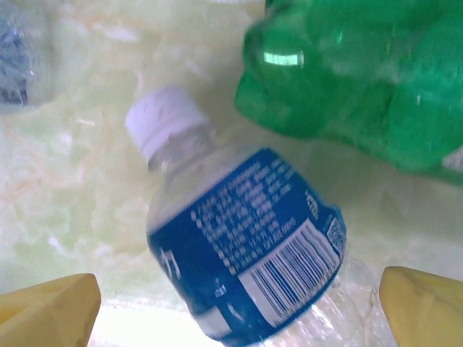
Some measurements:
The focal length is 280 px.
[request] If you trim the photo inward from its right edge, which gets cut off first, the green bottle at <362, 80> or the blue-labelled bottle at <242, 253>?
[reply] the green bottle
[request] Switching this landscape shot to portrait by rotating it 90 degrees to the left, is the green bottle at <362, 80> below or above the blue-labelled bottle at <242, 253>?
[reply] above
